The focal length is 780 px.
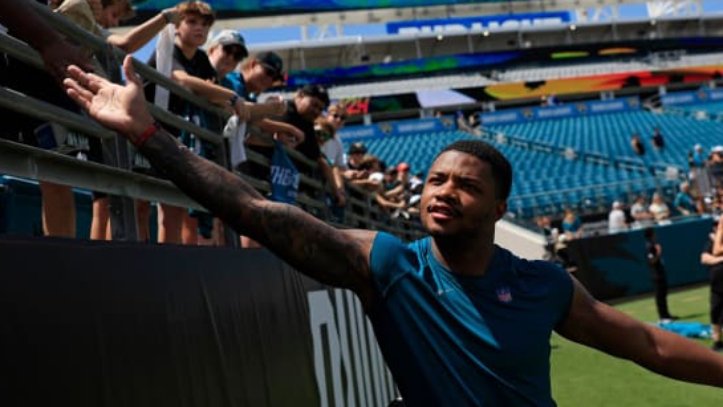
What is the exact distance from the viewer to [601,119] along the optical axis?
39.0m

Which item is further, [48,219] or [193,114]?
[193,114]

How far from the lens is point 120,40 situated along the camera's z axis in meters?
4.30

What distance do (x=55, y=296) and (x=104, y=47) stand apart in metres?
1.56

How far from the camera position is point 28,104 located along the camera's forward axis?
2.57m

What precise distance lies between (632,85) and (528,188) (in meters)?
23.4

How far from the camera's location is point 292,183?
5565 millimetres

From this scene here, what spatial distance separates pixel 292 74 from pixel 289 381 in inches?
1604

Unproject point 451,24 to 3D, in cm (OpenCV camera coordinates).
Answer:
(540, -1071, 4608)

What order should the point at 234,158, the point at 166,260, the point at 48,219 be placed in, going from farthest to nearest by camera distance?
the point at 234,158 > the point at 48,219 > the point at 166,260

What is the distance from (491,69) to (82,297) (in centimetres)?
4570

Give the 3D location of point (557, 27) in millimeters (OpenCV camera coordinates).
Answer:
(12156, -10926, 47406)

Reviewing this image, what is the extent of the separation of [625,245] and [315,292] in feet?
54.5

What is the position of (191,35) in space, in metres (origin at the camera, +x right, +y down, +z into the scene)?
(-1.06, -1.06, 4.92)

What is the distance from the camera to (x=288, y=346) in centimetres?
394

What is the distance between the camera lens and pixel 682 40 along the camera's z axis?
4856cm

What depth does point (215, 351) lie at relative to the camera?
3003mm

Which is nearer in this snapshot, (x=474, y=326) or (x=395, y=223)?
(x=474, y=326)

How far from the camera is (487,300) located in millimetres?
2351

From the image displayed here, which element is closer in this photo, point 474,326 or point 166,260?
point 474,326

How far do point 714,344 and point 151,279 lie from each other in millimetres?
9415

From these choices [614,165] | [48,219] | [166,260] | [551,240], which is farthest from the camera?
[614,165]

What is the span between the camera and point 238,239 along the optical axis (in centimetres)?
471
